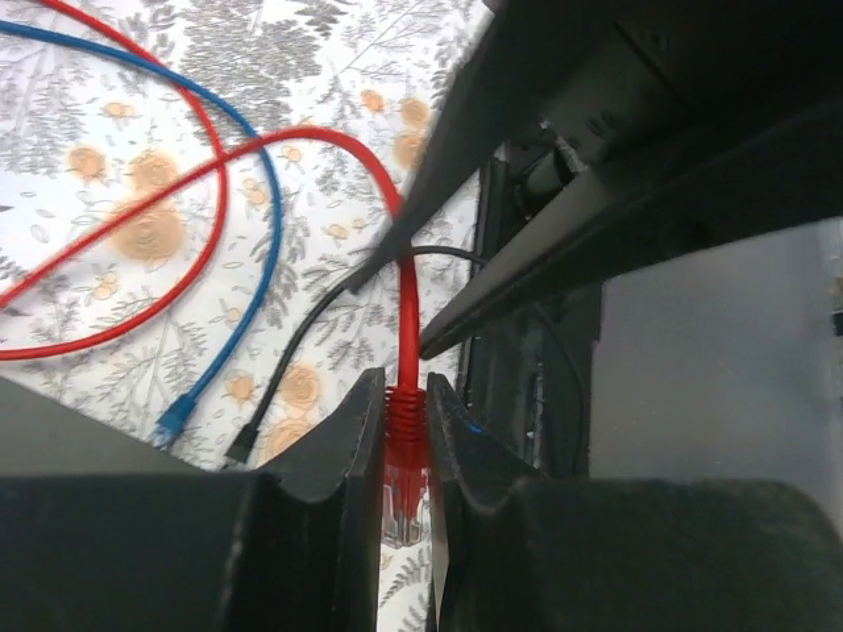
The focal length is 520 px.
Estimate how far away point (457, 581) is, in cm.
6.1
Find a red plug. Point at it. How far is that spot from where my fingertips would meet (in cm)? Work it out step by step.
Where the fingertips would meet: at (406, 383), depth ≈ 14.9 cm
Red plug: at (408, 454), depth ≈ 13.6 cm
Forward = object depth - fingertip depth = 13.6 - 14.9 = -1.3 cm
Right of the fingertips ≈ 0.1 cm
Down from the fingertips ≈ 1.7 cm
Distance = √(forward² + right² + down²) = √((-1.3)² + 0.1² + 1.7²) = 2.1 cm
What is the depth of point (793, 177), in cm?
8.4
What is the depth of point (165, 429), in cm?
29.3
